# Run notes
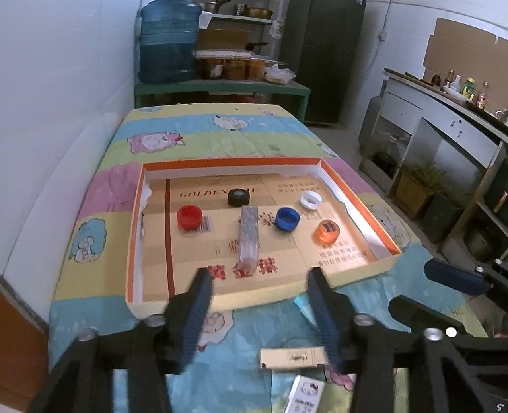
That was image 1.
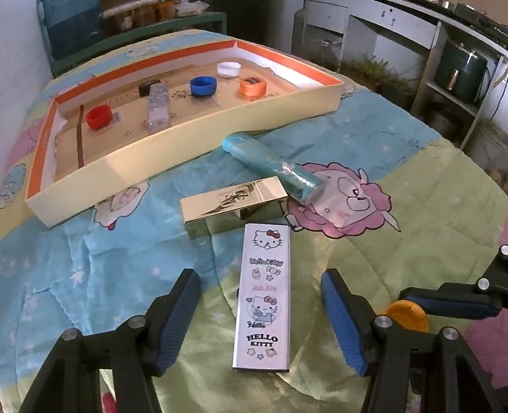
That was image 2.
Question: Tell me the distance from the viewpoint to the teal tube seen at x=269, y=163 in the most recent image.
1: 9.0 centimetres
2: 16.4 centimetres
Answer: 2

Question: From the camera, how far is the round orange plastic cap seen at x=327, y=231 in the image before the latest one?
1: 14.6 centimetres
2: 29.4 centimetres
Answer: 2

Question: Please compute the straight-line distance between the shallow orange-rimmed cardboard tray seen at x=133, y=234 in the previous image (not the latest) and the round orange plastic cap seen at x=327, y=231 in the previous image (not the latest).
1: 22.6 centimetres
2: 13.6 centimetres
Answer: 1

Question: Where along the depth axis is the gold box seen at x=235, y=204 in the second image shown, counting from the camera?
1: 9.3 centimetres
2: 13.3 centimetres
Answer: 2

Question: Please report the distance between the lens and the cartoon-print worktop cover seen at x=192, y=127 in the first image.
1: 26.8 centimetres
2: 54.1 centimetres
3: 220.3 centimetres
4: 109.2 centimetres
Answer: 2

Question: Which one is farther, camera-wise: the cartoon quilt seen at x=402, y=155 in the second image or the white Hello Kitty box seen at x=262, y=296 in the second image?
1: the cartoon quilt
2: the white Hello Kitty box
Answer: 1

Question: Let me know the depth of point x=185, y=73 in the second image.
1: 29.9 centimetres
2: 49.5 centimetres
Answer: 1

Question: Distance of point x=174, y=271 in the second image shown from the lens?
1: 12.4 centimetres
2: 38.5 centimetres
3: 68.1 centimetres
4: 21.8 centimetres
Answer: 1

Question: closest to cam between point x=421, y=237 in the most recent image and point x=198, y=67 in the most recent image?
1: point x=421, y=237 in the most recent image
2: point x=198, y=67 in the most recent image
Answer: 1

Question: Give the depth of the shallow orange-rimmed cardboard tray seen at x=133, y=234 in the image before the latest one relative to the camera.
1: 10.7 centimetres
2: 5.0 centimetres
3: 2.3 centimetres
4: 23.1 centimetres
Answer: 4

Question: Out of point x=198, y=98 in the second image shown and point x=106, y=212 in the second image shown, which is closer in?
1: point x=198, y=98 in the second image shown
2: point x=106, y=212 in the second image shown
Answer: 2

